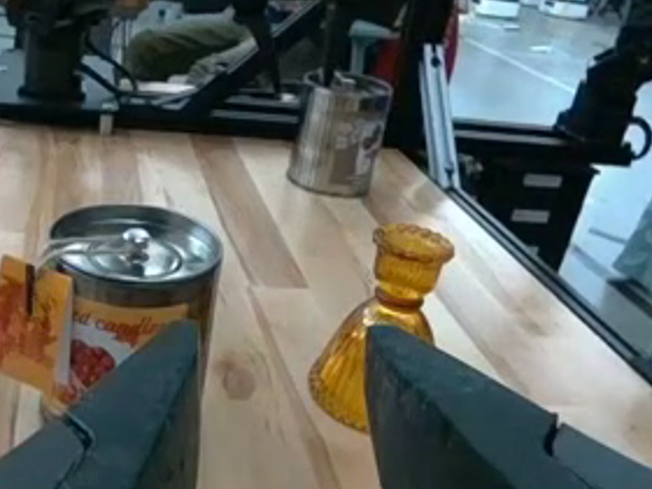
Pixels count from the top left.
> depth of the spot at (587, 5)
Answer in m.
3.601
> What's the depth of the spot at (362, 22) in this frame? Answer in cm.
74.3
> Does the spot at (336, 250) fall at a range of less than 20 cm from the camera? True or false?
false
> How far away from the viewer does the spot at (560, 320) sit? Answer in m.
0.528
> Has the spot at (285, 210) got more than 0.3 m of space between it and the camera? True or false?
true
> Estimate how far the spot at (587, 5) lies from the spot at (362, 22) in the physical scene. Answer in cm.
319.3
